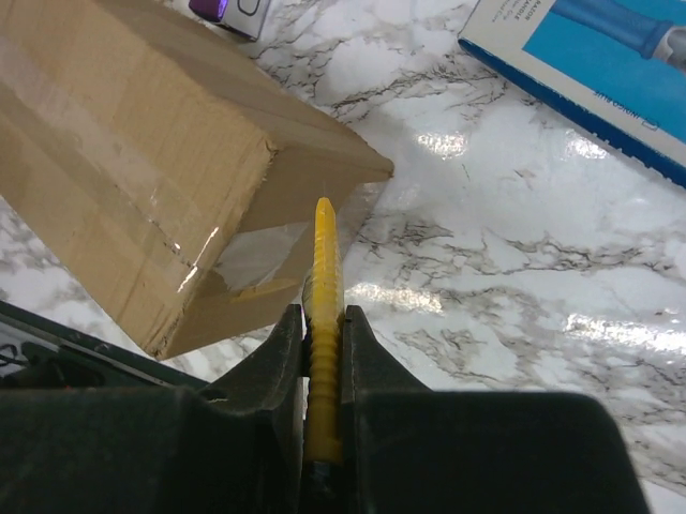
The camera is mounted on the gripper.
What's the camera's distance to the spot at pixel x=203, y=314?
9.3 inches.
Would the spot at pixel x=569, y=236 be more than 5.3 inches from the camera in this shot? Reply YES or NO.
YES.
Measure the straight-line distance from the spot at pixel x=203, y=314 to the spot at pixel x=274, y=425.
7.2 inches.
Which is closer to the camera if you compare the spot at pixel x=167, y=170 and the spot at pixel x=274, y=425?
The spot at pixel x=274, y=425.
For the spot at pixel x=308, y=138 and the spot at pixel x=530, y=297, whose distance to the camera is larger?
The spot at pixel x=530, y=297.
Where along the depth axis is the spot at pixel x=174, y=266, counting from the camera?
8.6 inches.
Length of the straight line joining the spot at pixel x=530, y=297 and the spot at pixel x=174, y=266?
9.6 inches.
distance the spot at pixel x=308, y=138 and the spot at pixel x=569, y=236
7.6 inches.
